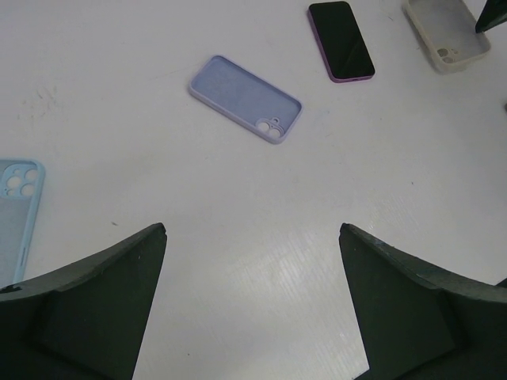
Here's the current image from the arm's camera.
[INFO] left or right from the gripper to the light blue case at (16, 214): left
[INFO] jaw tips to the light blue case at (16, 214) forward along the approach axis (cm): 12.2
